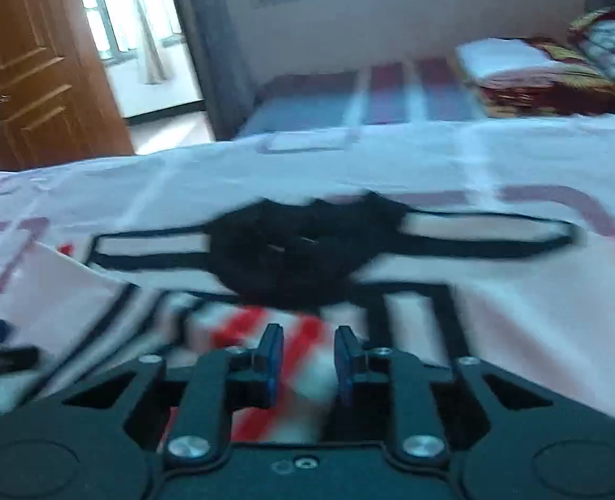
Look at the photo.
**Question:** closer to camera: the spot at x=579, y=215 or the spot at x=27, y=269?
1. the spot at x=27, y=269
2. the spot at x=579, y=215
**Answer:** 2.

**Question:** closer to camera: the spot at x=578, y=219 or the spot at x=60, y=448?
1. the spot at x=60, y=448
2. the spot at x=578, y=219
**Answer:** 1.

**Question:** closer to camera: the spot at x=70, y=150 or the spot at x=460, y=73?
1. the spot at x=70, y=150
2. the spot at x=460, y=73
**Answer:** 2.

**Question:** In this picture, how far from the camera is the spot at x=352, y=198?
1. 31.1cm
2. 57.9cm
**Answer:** 1.

